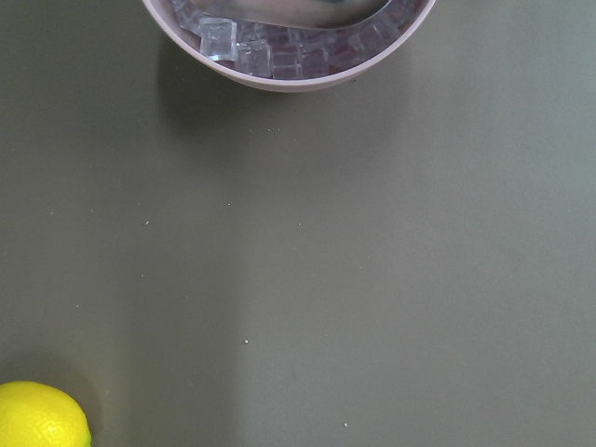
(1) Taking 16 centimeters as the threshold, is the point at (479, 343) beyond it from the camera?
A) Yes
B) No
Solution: A)
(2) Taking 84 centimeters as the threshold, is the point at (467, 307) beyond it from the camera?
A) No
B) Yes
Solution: A)
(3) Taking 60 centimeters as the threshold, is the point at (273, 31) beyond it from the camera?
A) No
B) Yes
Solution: A)
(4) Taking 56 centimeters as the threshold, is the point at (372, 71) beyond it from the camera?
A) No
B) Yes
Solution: A)
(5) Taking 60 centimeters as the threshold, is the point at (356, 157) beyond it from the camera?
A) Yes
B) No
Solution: B)
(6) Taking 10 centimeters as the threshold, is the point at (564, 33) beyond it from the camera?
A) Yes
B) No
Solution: A)
